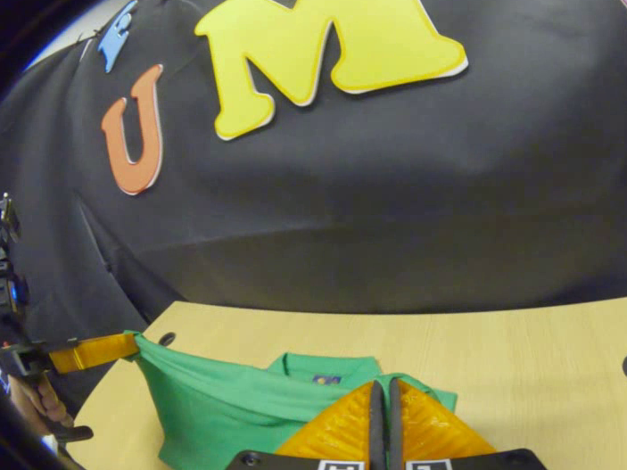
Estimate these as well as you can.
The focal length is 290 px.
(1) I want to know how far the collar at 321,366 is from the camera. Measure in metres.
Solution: 0.360 m.
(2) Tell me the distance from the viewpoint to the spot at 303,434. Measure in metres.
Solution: 0.082 m.
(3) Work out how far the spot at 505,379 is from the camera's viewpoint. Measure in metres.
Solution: 0.227 m.
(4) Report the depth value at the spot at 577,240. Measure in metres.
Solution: 0.230 m.
